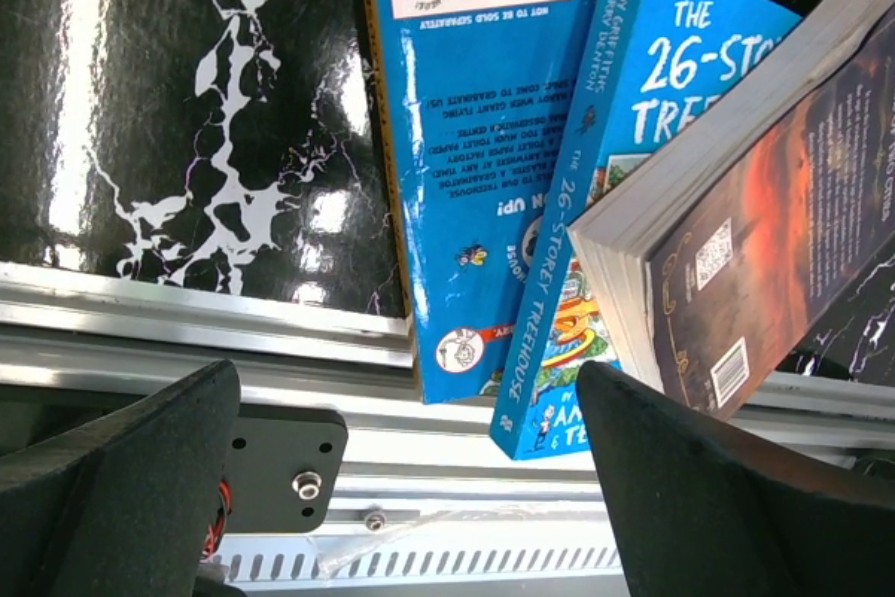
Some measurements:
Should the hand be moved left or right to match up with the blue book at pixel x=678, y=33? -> right
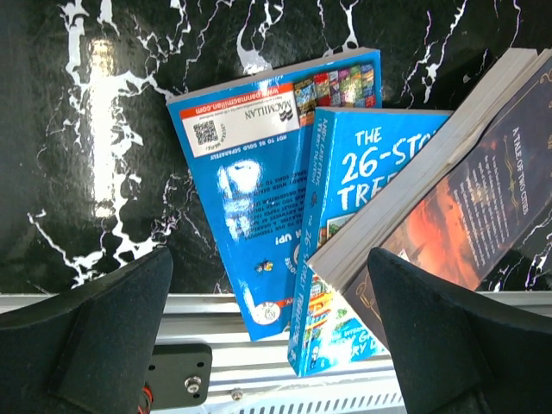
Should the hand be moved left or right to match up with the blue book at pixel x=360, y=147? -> right
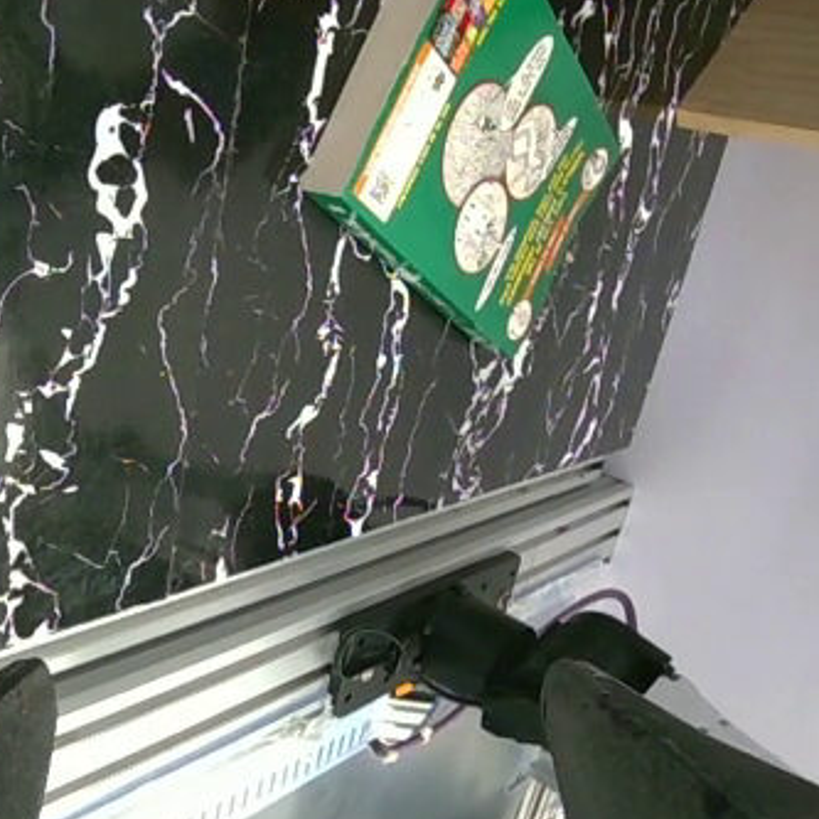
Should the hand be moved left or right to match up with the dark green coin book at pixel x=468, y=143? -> right
